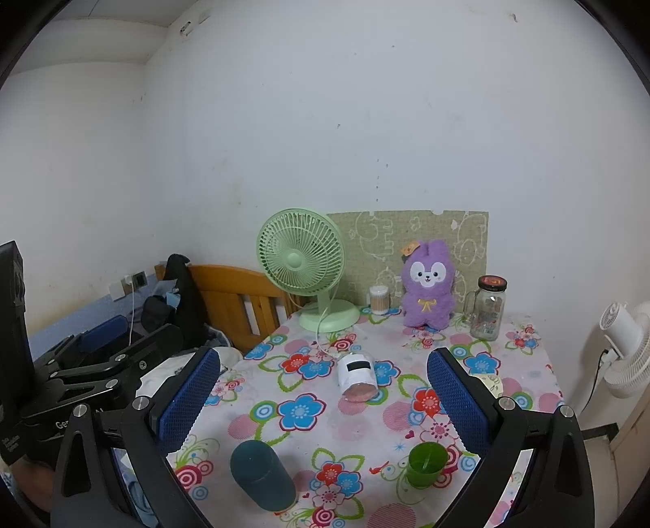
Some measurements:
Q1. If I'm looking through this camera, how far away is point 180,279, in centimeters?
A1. 93.7 centimeters.

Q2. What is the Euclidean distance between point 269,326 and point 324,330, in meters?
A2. 0.360 meters.

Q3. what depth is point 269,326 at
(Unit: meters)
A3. 0.941 meters.

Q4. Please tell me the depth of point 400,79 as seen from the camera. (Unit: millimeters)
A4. 485 millimeters.

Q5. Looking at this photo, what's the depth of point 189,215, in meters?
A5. 0.986 meters.

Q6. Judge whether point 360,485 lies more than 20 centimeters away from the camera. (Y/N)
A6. Y.

